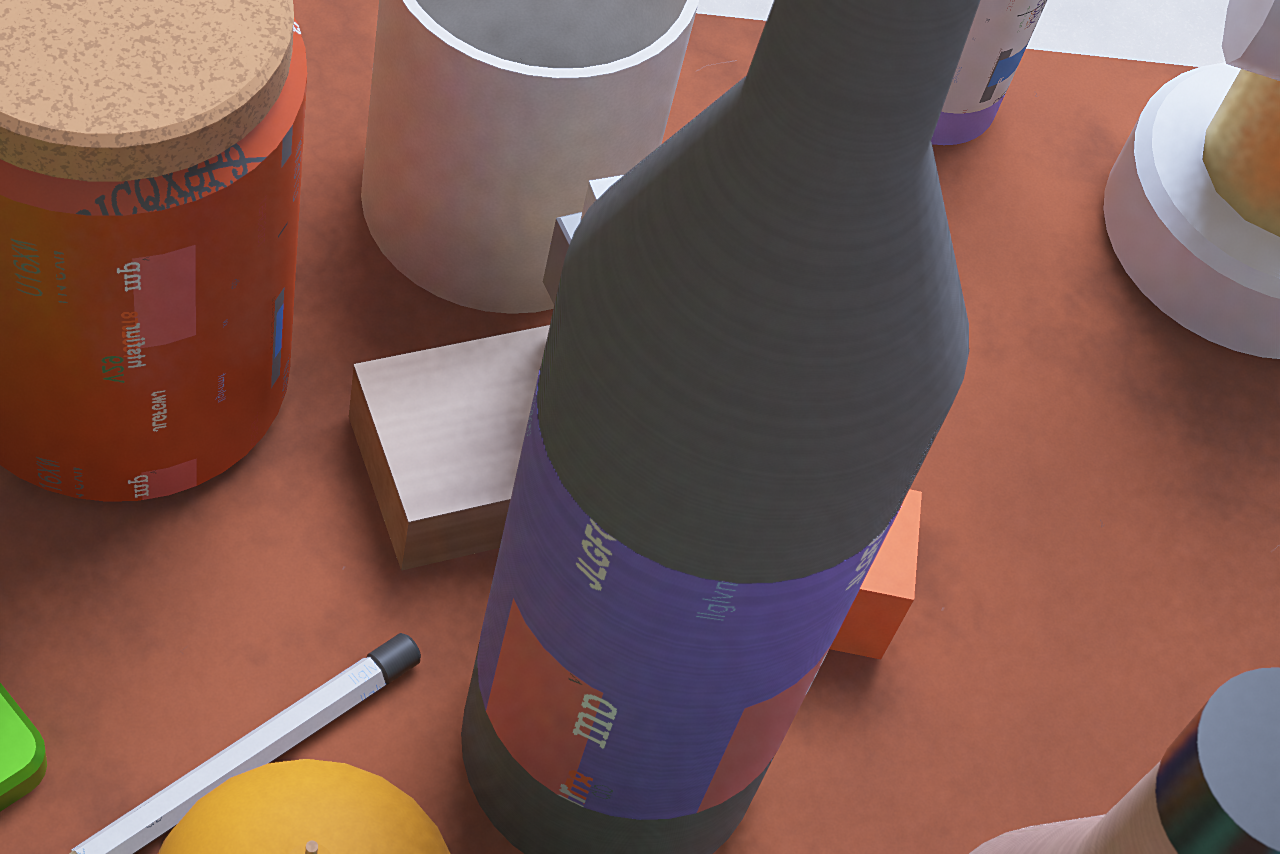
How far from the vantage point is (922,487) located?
24.10 inches

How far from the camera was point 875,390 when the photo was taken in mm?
375

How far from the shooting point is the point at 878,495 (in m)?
0.397

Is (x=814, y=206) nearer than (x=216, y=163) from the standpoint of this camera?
Yes

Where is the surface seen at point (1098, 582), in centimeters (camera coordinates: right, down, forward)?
(12.6, 4.3, 60.4)

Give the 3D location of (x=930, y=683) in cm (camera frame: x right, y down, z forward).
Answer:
(7.6, 6.8, 57.8)

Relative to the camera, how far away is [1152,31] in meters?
1.679

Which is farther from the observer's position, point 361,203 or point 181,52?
point 361,203

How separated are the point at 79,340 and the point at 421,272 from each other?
134 millimetres

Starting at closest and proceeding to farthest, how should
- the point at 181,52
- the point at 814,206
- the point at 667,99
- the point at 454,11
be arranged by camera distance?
1. the point at 814,206
2. the point at 181,52
3. the point at 667,99
4. the point at 454,11

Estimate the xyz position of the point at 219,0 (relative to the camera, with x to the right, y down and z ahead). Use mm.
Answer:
(-91, -93, 477)

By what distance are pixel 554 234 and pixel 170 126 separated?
111mm

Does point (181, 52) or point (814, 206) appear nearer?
point (814, 206)

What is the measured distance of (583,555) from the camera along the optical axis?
1.385 feet

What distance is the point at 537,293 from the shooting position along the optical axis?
24.24 inches

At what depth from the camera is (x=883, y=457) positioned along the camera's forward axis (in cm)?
38.4

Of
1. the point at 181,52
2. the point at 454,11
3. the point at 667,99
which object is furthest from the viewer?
the point at 454,11

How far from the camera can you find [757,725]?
471mm

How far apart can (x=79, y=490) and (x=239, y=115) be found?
0.441 feet

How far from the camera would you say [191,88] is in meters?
0.462

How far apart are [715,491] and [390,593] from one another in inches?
7.88

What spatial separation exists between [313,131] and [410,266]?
6.0cm

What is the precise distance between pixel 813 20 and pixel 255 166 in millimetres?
188
